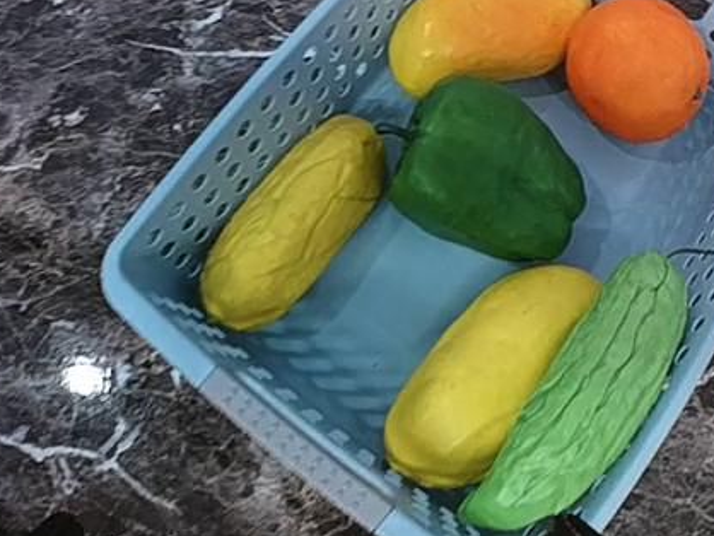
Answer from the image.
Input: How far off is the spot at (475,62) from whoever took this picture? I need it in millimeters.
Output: 276 millimeters
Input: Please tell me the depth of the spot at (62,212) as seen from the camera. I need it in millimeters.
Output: 312 millimeters
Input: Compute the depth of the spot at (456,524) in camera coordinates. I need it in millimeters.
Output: 230 millimeters
